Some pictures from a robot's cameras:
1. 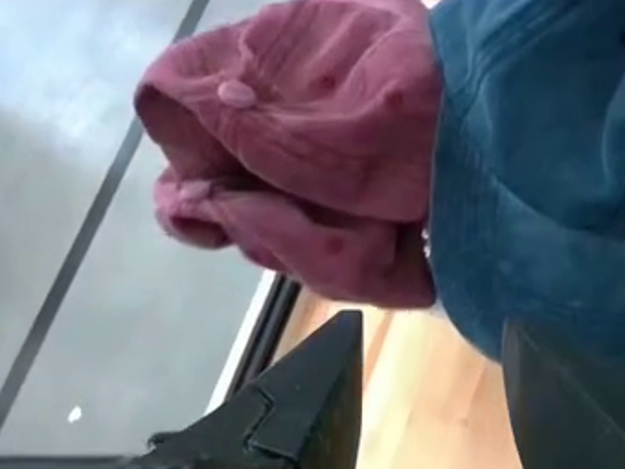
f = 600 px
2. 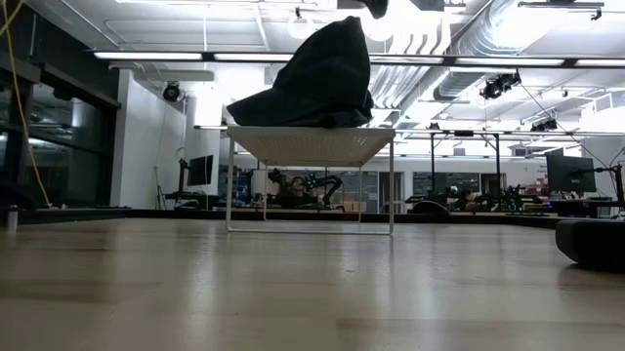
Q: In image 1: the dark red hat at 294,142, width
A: 14.3 cm
